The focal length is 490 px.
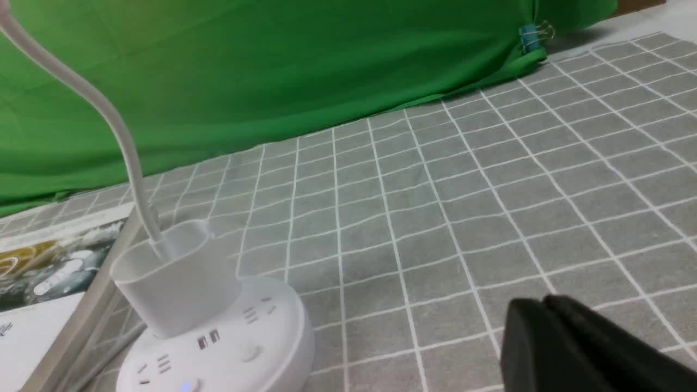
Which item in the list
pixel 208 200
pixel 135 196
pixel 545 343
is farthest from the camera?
pixel 208 200

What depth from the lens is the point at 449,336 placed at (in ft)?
1.052

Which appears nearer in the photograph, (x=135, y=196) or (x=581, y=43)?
(x=135, y=196)

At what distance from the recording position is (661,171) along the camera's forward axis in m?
0.396

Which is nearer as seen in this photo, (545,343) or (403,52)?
(545,343)

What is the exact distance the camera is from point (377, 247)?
415mm

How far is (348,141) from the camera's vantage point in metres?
0.593

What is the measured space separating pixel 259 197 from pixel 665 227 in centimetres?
37.9

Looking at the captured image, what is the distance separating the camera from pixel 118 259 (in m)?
0.345

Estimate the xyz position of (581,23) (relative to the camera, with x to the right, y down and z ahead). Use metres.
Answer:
(0.278, -0.226, 0.619)

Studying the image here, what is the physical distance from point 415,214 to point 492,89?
24.9cm

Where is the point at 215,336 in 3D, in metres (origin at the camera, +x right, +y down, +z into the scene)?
(-0.098, 0.090, 0.340)

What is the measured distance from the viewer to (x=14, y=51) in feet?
2.002

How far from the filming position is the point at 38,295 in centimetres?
43.1

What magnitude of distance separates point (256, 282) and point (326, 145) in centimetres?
26.5

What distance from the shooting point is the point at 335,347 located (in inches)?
13.36

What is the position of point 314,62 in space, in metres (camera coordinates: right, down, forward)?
(-0.054, -0.175, 0.609)

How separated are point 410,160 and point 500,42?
0.673ft

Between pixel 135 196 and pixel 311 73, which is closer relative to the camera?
pixel 135 196

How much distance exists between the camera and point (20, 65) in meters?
0.620

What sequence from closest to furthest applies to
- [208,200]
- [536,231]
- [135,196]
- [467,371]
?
[467,371]
[135,196]
[536,231]
[208,200]

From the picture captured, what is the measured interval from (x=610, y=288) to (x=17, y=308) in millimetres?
467

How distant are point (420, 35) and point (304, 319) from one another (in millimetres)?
397
